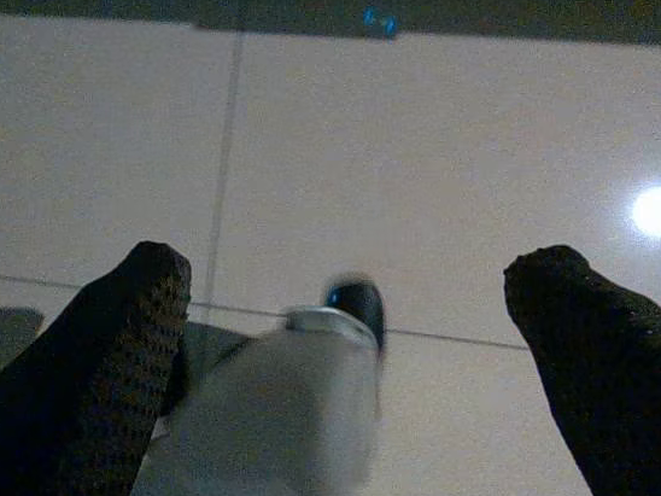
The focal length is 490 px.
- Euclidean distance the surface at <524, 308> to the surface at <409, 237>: 21 inches.
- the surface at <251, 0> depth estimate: 26 inches.
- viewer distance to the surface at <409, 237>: 24 inches.
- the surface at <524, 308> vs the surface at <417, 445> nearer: The surface at <524, 308>.
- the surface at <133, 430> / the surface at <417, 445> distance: 23 inches.
